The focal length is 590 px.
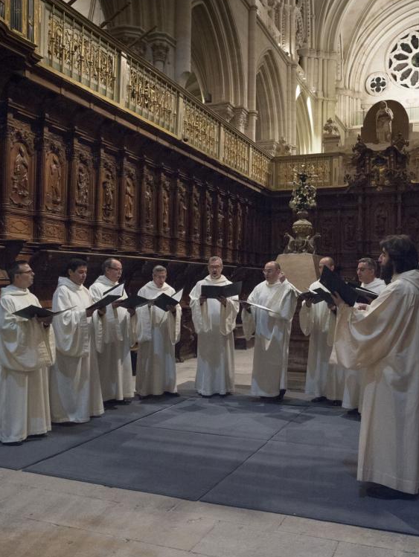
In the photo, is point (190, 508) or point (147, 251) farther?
point (147, 251)

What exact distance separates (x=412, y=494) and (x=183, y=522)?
1.61 m

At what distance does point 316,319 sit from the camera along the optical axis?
761cm

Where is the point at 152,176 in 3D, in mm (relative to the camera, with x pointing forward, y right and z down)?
(11104, -1059, -1912)

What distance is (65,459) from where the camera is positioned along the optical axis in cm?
494

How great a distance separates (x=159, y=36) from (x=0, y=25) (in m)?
8.09

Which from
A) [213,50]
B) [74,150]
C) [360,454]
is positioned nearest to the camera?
[360,454]

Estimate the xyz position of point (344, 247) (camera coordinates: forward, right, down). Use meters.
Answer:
(17.19, 3.94, -0.91)

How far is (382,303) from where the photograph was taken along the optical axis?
4.17 metres

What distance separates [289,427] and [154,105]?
23.2 feet

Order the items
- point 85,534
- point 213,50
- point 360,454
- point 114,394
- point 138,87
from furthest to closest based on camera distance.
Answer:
1. point 213,50
2. point 138,87
3. point 114,394
4. point 360,454
5. point 85,534

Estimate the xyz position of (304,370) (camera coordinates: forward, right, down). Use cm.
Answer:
(876, 140, 135)

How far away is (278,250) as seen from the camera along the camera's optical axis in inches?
698

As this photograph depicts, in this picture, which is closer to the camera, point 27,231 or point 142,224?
point 27,231

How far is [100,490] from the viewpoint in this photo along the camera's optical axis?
167 inches

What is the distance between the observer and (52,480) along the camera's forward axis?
4448 millimetres

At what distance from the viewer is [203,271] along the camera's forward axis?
12449 mm

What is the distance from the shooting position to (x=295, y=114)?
2468 cm

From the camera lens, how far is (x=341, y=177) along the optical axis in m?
17.5

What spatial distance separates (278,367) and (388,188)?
35.2 feet

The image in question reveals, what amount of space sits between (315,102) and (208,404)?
25.1m

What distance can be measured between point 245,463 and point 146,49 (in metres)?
11.5

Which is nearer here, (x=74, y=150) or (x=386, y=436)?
(x=386, y=436)
